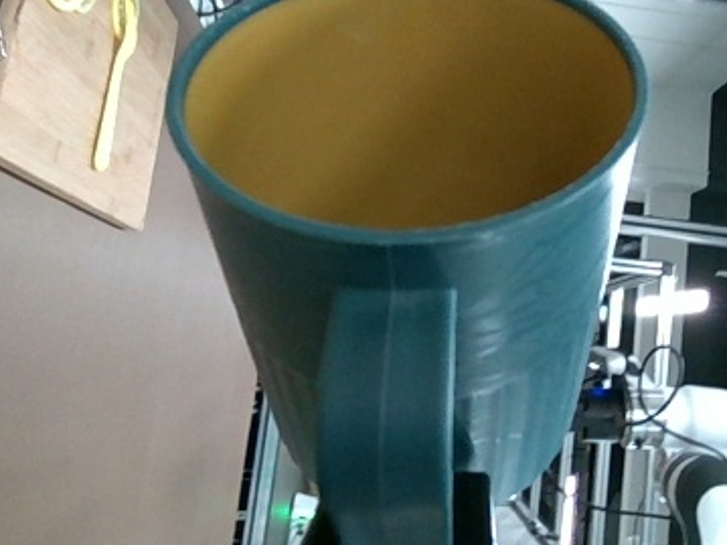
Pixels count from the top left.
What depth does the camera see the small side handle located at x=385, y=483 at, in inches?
About 3.9in.
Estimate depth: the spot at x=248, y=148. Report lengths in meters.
0.142m from the camera.
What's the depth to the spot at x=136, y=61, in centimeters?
Maybe 77.2cm.
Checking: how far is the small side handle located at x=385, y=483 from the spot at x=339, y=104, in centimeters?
Best guess: 8.1cm.
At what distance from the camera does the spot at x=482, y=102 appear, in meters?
Close to 0.157m.
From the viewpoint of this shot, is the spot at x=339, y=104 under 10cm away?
No
